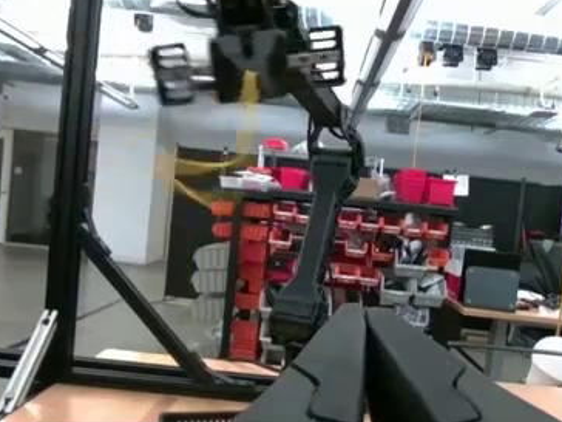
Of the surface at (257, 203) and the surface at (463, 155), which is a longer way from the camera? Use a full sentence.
As for the surface at (257, 203) and the surface at (463, 155), the farther away is the surface at (463, 155).
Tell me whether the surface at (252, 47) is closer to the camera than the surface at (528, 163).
Yes
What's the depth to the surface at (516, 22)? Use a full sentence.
The distance from the camera to the surface at (516, 22) is 11.6ft.
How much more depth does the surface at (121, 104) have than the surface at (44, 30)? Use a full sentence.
Behind the surface at (44, 30), at a greater camera distance, sits the surface at (121, 104), by 2.6ft.
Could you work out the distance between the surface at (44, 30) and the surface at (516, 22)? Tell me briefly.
Straight-line distance, the surface at (44, 30) to the surface at (516, 22): 11.6ft.
